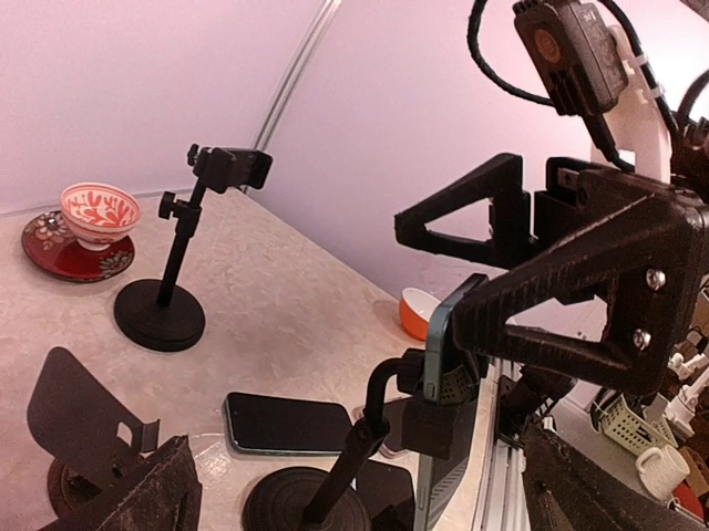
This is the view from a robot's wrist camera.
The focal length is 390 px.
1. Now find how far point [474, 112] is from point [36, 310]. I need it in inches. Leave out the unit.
31.6
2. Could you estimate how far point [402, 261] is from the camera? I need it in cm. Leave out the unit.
86.5
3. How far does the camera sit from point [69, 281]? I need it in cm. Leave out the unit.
37.7
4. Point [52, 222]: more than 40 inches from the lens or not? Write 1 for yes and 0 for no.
0
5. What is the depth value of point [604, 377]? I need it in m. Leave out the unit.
0.103
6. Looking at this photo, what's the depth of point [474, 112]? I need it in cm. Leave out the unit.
73.4
